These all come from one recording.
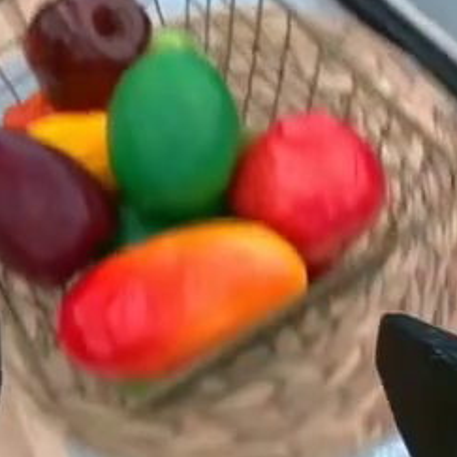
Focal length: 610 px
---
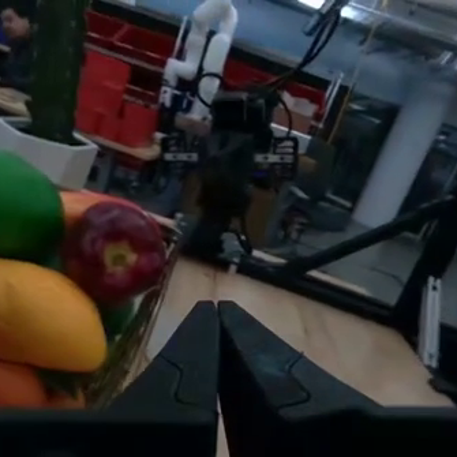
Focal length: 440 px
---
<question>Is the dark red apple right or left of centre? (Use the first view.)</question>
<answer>left</answer>
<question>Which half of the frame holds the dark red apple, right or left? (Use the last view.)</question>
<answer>left</answer>
